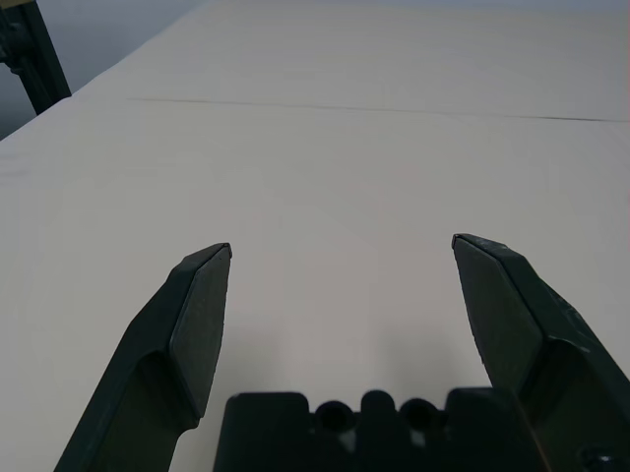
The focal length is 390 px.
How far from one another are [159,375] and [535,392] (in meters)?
0.08

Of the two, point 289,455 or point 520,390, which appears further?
point 520,390

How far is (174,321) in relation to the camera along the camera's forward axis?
0.264 ft

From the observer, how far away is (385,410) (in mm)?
63

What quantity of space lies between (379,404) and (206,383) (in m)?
0.05

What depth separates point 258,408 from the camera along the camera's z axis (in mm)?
65

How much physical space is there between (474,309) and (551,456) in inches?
1.52

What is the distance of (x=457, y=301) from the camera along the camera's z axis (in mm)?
207

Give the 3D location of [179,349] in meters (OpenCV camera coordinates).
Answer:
(-0.027, 0.023, 0.079)

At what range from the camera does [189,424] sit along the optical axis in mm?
86

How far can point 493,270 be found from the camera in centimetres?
9.5

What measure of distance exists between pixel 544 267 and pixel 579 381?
183 mm

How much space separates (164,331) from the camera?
7.8 cm

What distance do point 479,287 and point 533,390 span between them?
29 millimetres

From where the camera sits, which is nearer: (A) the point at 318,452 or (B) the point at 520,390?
(A) the point at 318,452

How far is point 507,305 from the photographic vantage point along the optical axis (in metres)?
0.09

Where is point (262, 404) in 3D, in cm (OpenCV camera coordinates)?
(-0.9, 2.8, 6.5)

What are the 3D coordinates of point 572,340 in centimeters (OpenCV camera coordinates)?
(4.8, 1.9, 7.2)

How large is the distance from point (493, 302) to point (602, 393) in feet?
0.11

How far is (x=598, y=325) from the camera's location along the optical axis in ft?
0.65
